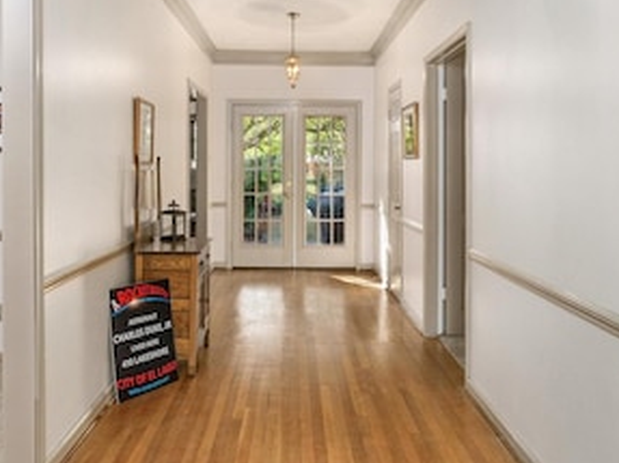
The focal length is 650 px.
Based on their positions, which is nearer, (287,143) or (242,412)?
(242,412)

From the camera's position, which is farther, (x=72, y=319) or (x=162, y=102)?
(x=162, y=102)

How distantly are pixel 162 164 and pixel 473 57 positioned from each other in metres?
2.73

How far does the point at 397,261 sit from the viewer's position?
6.50 m

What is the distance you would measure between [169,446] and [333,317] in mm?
2779

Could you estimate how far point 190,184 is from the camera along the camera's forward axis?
7.02 meters

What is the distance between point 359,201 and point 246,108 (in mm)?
1821

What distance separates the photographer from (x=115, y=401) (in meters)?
3.66

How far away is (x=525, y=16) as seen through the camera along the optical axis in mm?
2802

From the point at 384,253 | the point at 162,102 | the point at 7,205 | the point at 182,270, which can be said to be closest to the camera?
the point at 7,205

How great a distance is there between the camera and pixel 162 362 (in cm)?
391

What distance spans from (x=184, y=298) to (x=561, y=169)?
2411mm

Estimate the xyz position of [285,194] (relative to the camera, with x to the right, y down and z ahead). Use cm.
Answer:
(-30, -47, 812)

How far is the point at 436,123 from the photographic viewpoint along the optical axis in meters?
4.89

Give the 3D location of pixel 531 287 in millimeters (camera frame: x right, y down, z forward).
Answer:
(928, 227, 2761)

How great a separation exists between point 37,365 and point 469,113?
8.35ft

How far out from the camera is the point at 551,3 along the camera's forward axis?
252 cm

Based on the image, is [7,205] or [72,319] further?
[72,319]

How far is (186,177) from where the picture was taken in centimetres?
637

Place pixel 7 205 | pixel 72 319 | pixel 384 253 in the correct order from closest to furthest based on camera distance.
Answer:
pixel 7 205, pixel 72 319, pixel 384 253

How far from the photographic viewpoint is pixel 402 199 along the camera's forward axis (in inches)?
239

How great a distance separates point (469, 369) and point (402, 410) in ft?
1.68

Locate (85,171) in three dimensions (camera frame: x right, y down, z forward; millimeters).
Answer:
(-1120, -307, 3223)
